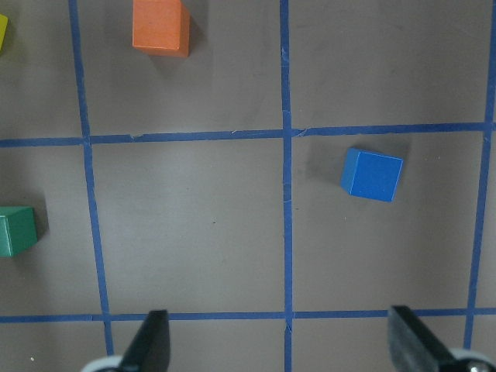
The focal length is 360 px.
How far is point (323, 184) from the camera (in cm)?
44.4
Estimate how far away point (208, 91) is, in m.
0.43
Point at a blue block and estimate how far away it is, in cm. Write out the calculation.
Pixel: (370, 173)
Opposite edges: (344, 169), (398, 181)
Size in pixels = sqrt((398 - 344)^2 + (181 - 169)^2) = 55 px
Real size: about 6.0 cm
Distance from the camera = focal length * real size / size in pixels = 360 * 6.0 / 55 = 39.3 cm
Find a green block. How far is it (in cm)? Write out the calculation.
Pixel: (18, 230)
Opposite edges: (18, 207), (18, 253)
Size in pixels = 253 - 207 = 46 px
Real size: about 5.5 cm
Distance from the camera = focal length * real size / size in pixels = 360 * 5.5 / 46 = 43.0 cm
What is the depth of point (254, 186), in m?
0.45
